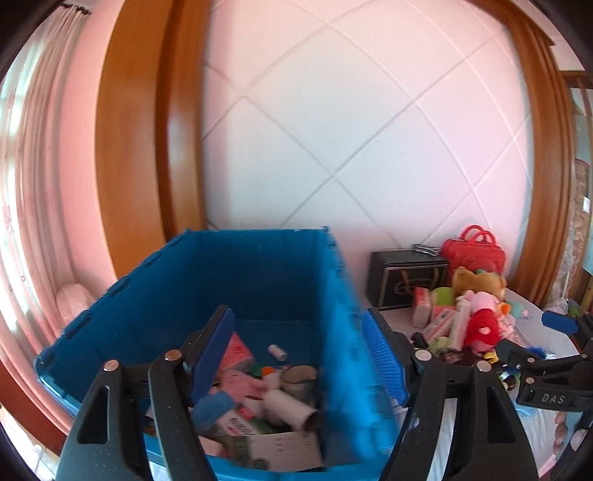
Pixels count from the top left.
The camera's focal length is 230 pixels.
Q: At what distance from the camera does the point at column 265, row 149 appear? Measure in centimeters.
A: 65.2 centimeters.
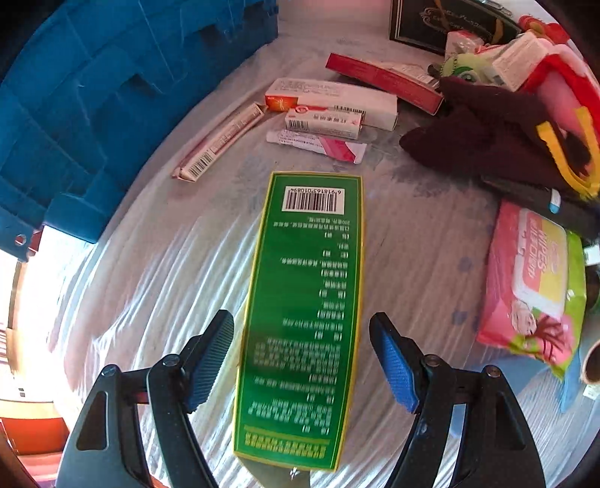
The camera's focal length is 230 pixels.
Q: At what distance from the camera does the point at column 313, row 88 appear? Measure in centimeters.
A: 17.4 centimeters.
